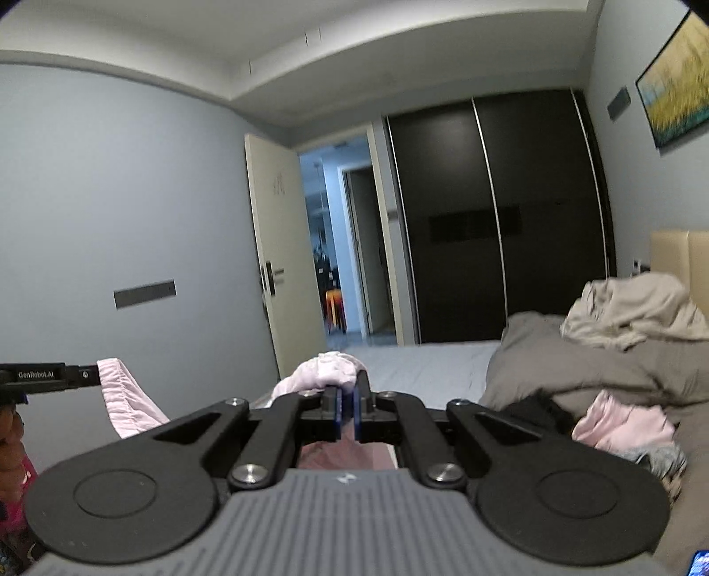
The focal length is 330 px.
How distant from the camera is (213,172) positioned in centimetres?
215.4

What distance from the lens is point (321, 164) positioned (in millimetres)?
4091

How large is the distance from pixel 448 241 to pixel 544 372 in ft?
6.48

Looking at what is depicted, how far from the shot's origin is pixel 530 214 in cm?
229.8

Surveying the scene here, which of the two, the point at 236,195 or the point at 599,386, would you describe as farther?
the point at 236,195

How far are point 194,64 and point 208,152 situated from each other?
74.6cm

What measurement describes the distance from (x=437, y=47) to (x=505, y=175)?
114.3 centimetres

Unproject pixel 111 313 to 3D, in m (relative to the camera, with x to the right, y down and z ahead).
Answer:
(-1.309, 0.084, 1.459)

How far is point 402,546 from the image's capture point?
0.04 metres

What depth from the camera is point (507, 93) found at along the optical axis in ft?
7.10

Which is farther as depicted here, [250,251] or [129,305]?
[250,251]

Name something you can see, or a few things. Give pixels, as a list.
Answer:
- garment [330,368]

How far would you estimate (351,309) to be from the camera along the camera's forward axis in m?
4.34

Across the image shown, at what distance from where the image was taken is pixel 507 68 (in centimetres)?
198.8

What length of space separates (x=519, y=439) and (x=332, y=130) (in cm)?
321.7

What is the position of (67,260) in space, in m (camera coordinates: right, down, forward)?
(-1.469, -0.192, 1.234)

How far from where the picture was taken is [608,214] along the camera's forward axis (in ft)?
6.51

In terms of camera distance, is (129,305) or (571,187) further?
(571,187)
